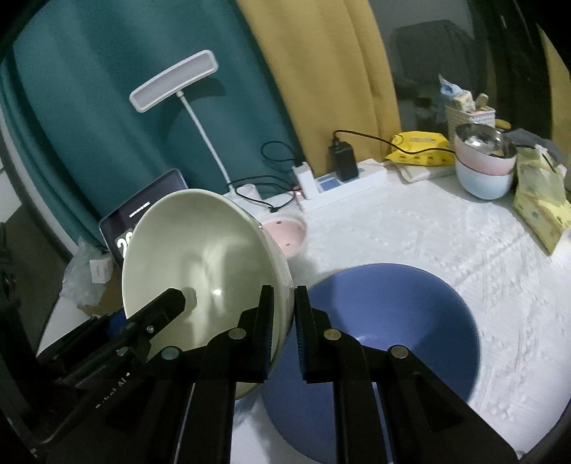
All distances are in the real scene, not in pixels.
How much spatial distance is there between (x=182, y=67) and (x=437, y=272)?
473 mm

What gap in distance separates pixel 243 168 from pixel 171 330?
0.366 metres

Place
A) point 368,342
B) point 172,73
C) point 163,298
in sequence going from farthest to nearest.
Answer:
point 172,73 > point 368,342 > point 163,298

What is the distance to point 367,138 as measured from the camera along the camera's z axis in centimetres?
40.5

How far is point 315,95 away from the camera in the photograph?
0.336 m

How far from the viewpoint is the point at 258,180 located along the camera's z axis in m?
0.464

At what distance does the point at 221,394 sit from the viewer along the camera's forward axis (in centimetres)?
4.8

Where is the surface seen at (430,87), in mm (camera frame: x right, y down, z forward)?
(457, -449, 449)

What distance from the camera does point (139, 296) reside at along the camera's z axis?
130mm

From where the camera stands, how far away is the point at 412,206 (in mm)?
324

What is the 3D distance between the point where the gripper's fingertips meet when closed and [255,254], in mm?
36

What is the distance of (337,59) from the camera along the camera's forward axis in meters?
0.284

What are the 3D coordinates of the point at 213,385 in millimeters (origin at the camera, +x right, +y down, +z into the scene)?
(-20, 44, 51)

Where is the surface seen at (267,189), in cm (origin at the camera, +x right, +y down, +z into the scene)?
(-3.4, -9.8, 48.4)

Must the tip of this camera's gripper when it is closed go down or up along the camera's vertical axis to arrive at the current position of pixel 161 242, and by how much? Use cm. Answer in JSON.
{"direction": "up", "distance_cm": 3.0}

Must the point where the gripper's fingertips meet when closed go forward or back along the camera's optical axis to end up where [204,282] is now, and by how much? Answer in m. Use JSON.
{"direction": "forward", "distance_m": 0.034}

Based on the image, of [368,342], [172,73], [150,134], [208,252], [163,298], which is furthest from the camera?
[150,134]

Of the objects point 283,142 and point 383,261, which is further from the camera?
point 283,142

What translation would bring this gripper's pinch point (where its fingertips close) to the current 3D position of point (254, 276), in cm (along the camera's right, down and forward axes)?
(-2.0, -0.7, 2.0)

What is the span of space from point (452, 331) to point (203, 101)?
478 millimetres

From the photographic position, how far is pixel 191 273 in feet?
0.523

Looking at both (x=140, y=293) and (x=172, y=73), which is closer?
(x=140, y=293)

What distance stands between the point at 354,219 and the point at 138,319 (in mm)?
336

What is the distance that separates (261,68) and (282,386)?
493mm

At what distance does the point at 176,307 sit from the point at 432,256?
11.62 inches

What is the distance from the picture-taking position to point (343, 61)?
0.942 feet

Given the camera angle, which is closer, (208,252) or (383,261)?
(208,252)
